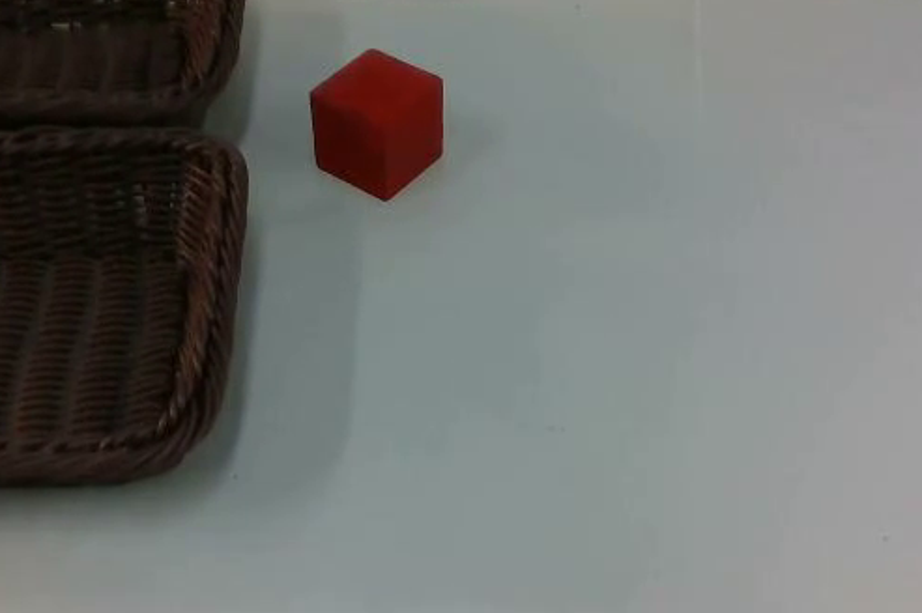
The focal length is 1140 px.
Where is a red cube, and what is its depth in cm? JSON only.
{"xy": [376, 122], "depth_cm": 55.9}
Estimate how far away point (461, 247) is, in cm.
56.9
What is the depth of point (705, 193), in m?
0.59
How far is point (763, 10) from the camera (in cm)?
69.6
